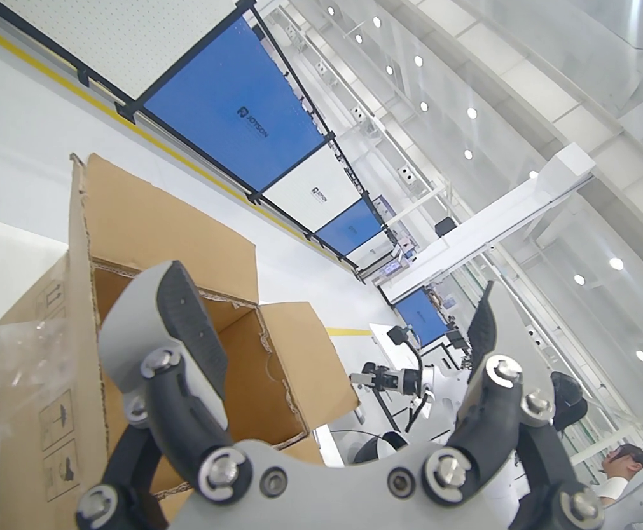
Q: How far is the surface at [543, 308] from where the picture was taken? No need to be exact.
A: roughly 28 ft
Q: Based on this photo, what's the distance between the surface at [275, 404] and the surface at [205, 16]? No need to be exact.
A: roughly 8 ft
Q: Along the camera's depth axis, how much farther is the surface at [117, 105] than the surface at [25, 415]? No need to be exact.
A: roughly 6 ft
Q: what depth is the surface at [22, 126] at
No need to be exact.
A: roughly 4 ft
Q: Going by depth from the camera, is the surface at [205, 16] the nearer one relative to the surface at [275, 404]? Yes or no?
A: no
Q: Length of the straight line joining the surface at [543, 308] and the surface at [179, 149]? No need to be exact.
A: roughly 33 ft
